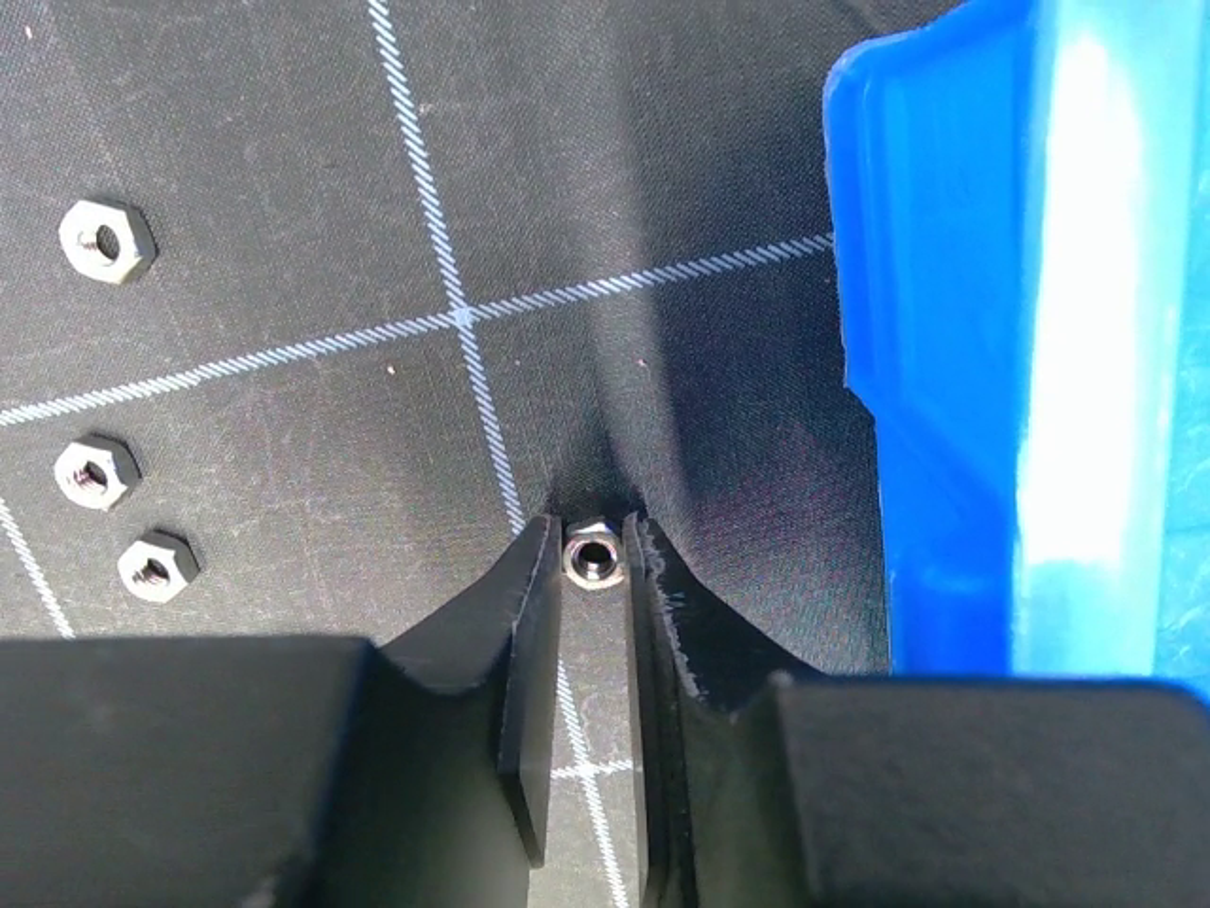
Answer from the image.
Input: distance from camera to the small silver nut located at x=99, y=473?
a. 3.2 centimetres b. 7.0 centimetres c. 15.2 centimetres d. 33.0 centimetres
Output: c
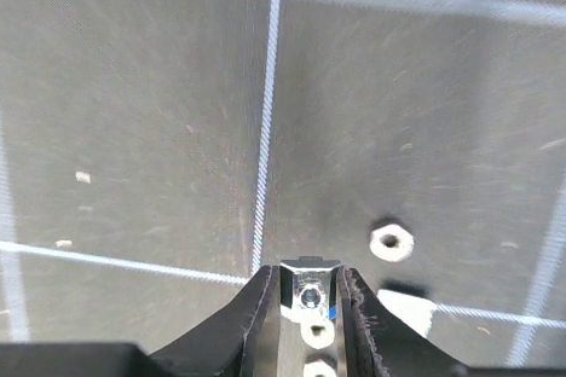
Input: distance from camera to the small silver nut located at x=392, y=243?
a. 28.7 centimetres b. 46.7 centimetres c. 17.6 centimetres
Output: c
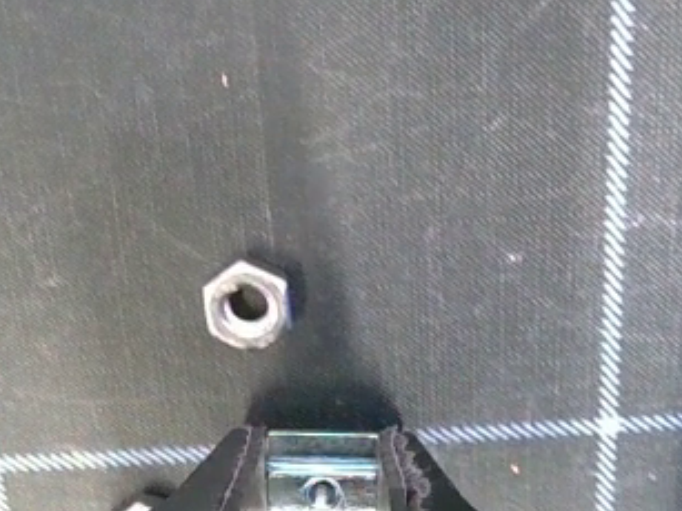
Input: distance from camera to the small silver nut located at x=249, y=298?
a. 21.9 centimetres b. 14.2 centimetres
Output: b
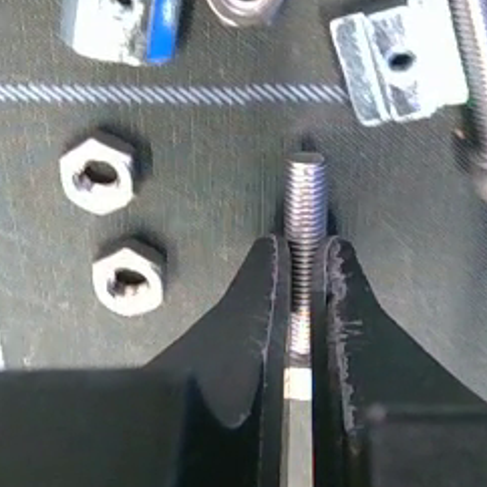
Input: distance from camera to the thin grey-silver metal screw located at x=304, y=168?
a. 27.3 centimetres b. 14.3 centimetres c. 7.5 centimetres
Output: b
